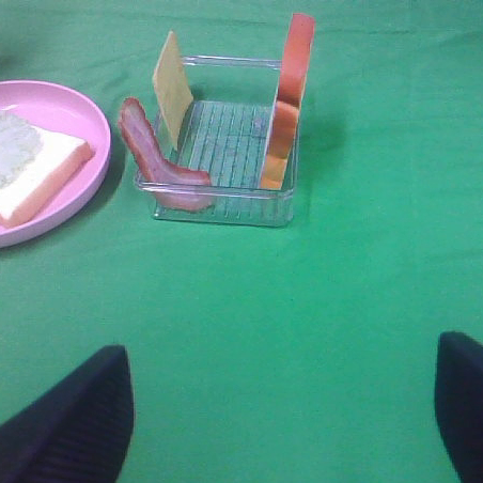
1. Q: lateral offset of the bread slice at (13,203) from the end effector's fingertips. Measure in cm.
left 21.0 centimeters
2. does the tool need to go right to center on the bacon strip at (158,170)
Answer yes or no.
no
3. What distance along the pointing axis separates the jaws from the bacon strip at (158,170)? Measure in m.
0.346 meters
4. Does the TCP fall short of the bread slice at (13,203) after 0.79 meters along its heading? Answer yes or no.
no
